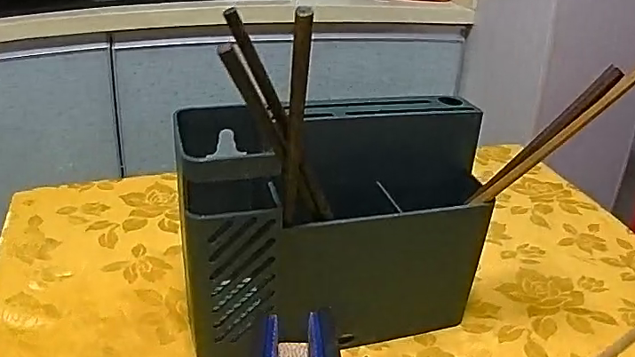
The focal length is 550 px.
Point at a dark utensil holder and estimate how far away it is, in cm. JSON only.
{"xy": [392, 264], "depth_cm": 35.9}
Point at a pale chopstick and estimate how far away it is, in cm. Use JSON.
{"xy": [633, 79], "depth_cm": 28.8}
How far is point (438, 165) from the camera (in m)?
0.38
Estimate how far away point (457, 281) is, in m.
0.39
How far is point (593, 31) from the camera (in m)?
0.88
